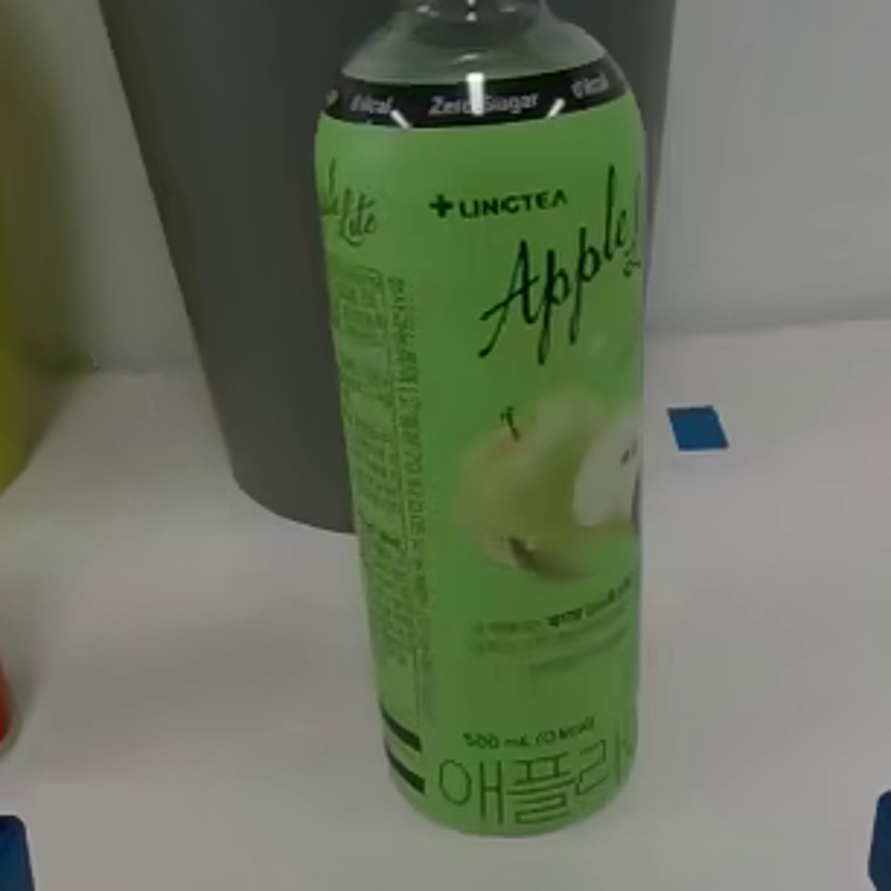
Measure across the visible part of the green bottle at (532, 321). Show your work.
True size ~ 5.9 cm
Edge pixels: (333, 321), (642, 321)
Size in pixels = 642 - 333 = 309 px
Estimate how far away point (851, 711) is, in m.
0.298
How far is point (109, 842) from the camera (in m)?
0.273
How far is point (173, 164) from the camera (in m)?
0.347
